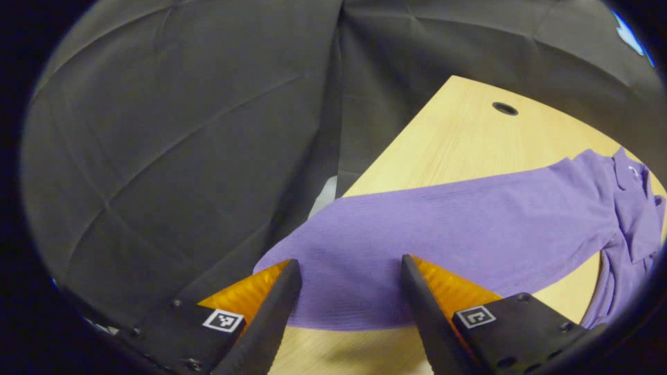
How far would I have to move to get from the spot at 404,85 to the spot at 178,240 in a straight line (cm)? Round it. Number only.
87
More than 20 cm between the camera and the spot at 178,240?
Yes.
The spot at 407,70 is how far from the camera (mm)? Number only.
597
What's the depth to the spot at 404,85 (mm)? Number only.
641
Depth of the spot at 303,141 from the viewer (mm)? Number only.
742
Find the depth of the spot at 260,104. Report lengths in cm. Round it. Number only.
54
